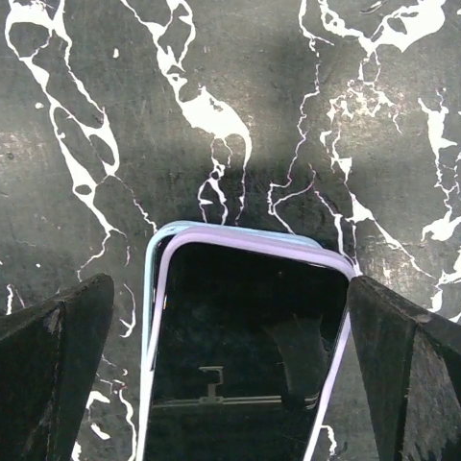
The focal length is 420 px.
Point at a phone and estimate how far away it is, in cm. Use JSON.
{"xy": [249, 335], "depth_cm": 17.4}
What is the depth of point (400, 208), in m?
0.168
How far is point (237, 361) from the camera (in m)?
0.177
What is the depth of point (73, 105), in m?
0.167
